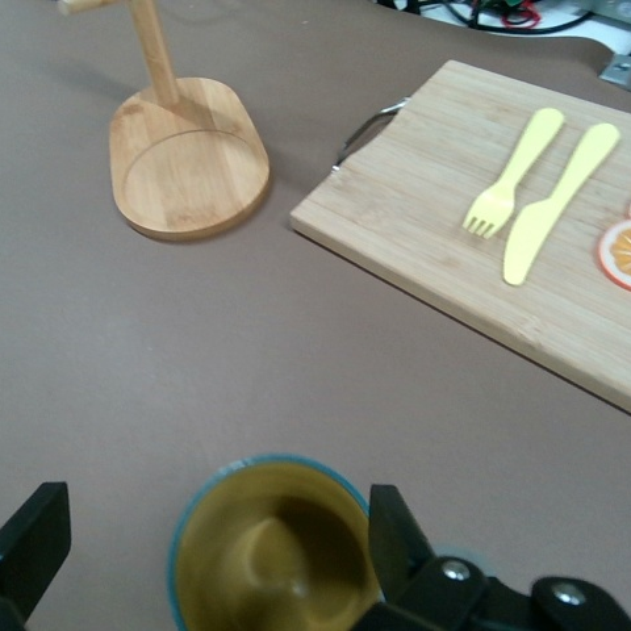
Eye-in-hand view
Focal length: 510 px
(1) How long is a straight line from the fingertips to the rack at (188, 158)? Answer in a sentence.
Solution: That's about 35.9 centimetres.
(2) Is the gripper currently to the right of the cup, so that it must move left? True or false?
Solution: false
(3) In gripper-forward terms, how far away is the cup from the tips? Tell me briefly.
Solution: Roughly 10.3 centimetres.
(4) Find the gripper-frame vertical offset from the pointing axis to the cup. Tell me briefly.
Solution: Should be 7.3 centimetres down.
